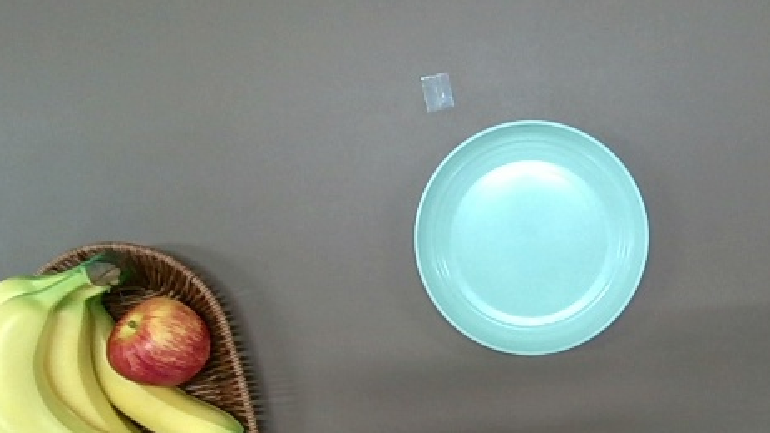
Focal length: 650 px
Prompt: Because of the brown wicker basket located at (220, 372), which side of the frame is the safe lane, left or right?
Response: right

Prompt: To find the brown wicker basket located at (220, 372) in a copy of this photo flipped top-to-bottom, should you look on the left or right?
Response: left

